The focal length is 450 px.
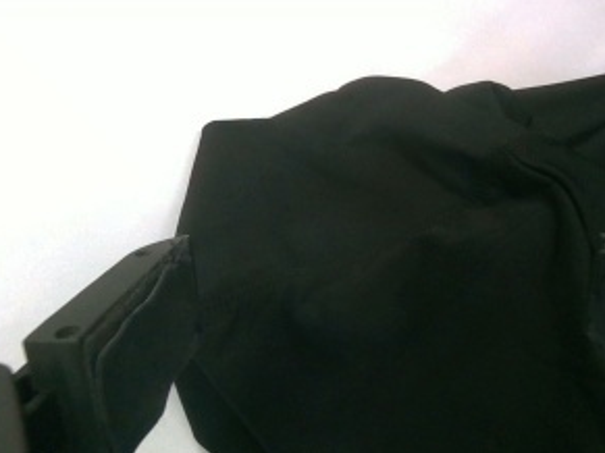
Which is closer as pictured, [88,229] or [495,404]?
[495,404]

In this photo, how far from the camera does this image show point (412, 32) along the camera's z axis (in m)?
0.299

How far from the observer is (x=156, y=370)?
0.079 meters

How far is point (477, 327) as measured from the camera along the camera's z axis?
0.171 meters

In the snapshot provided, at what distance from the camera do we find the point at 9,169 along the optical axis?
0.206m

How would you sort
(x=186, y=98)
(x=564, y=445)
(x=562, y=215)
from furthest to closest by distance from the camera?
(x=186, y=98), (x=562, y=215), (x=564, y=445)

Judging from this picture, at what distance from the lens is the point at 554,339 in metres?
0.167

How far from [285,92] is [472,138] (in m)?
0.105

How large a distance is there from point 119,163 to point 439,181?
14.6 centimetres

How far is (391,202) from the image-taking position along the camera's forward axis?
0.200m

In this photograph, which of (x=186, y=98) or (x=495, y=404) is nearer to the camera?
(x=495, y=404)

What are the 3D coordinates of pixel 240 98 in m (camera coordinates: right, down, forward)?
(-0.033, -0.068, 0.245)

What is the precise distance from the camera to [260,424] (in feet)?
0.491

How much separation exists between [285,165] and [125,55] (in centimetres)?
11.7

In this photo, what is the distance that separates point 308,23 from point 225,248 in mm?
178

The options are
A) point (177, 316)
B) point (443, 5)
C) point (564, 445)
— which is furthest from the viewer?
point (443, 5)

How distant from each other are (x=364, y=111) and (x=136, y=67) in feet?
0.412

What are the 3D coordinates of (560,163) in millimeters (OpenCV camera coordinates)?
(120, -30, 199)

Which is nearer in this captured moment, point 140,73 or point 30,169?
point 30,169

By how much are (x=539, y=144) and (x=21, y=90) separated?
9.88 inches

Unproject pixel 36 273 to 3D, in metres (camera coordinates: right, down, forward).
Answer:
(-0.100, 0.018, 0.180)

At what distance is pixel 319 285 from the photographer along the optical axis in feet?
0.579

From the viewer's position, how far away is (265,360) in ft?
0.538
